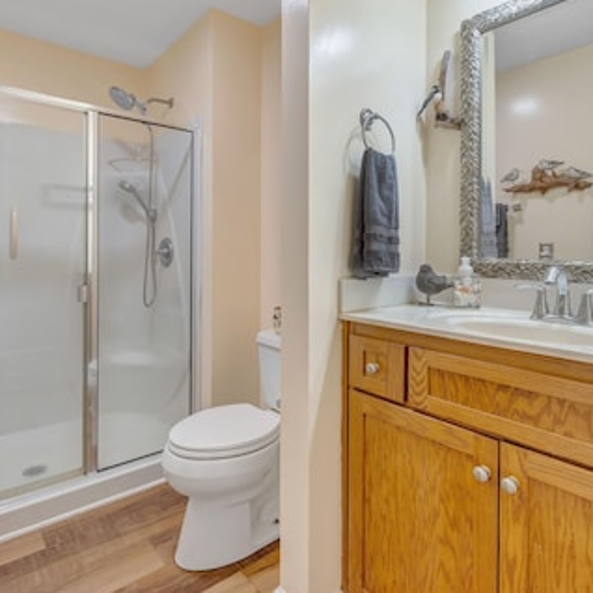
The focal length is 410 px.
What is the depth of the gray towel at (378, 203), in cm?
123.2
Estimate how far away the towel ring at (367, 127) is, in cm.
131.2
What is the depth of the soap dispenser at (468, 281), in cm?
136.3
